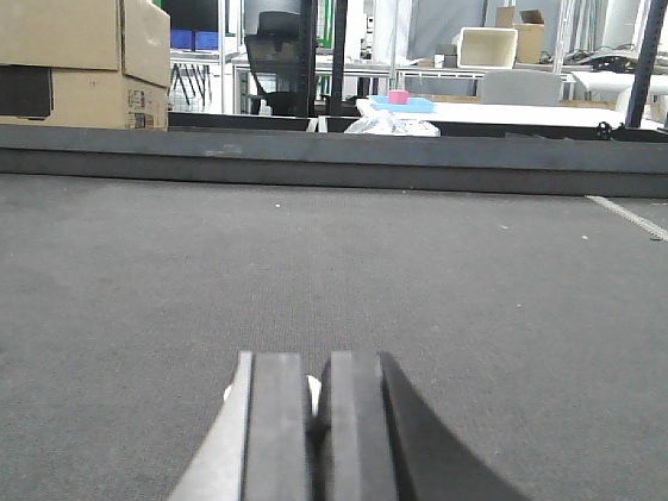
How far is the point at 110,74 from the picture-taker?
95.9cm

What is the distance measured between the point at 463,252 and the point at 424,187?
29.8cm

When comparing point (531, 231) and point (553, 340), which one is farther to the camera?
point (531, 231)

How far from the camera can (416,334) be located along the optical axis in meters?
0.494

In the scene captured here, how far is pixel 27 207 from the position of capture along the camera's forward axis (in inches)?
30.25

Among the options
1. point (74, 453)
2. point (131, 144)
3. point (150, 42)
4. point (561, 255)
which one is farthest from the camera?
point (150, 42)

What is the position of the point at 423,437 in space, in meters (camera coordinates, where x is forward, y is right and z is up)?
(0.089, 0.013, -0.028)

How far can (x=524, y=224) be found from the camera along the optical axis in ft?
2.608

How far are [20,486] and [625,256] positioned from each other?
640 mm

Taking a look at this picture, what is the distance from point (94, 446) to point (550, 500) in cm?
25.4

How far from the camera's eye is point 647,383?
1.430 feet

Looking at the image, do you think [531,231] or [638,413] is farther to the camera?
[531,231]

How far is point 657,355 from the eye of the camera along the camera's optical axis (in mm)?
476

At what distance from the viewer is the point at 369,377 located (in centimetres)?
10.5

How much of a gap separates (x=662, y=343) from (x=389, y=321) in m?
0.220

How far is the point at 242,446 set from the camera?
8.9cm

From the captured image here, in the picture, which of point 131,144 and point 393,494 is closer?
point 393,494

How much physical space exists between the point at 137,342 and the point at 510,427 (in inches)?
10.83

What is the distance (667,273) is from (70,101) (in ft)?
2.942

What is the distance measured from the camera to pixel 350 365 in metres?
0.107

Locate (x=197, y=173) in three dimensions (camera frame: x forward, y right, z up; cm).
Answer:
(94.0, -22.0, 12.5)

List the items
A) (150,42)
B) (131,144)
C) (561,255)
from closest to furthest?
(561,255) → (131,144) → (150,42)

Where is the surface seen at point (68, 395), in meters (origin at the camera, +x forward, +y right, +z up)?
(0.382, -0.172, -0.094)
